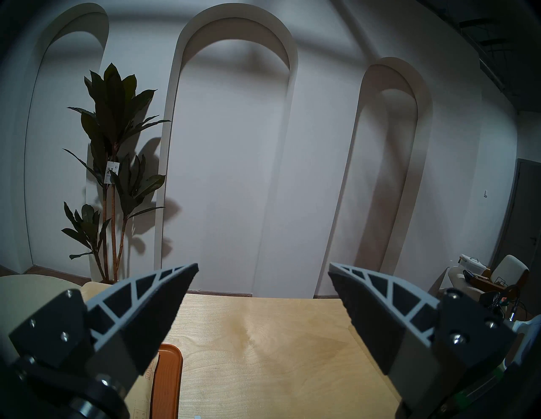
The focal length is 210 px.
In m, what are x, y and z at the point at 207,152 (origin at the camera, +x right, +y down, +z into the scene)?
(-0.443, -0.416, 1.494)

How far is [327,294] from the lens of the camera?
2.01 m

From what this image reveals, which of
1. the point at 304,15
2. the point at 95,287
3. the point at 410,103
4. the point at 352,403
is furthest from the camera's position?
the point at 410,103

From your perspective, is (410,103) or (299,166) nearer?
(299,166)

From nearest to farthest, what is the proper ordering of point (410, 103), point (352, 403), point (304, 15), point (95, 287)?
1. point (352, 403)
2. point (95, 287)
3. point (304, 15)
4. point (410, 103)

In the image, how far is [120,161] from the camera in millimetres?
1195

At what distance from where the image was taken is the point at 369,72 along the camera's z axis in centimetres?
161.6

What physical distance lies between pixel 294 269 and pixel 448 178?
5.786ft

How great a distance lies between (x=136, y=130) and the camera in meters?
1.05

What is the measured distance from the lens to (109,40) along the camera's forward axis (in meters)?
1.01

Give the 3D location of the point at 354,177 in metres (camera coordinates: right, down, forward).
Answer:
(0.778, -0.272, 1.797)

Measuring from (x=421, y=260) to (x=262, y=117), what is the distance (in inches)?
82.28

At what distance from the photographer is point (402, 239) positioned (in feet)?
6.09

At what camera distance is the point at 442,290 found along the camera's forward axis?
211.0 centimetres

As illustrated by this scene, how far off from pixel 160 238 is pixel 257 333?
1.29 metres

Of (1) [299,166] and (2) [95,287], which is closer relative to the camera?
(2) [95,287]

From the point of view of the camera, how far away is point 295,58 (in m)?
1.34

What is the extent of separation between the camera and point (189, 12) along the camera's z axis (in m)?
1.08

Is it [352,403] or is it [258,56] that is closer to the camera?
[352,403]

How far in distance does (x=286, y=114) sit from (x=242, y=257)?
1178 mm

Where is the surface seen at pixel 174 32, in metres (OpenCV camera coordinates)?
(-0.585, -1.113, 1.097)

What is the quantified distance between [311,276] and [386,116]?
157.8 centimetres

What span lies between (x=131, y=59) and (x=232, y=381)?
1.67 m
